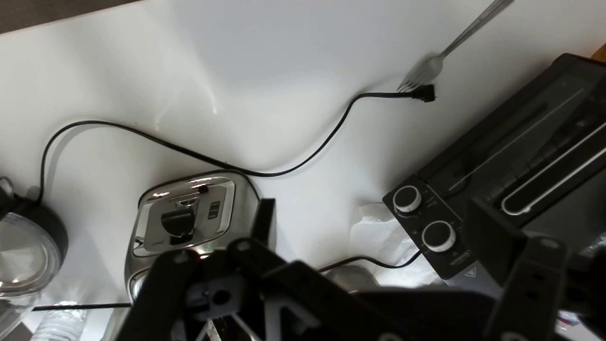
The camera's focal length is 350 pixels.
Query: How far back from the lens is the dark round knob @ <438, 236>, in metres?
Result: Roughly 0.498m.
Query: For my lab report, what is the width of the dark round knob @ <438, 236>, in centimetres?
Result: Probably around 4.4cm.
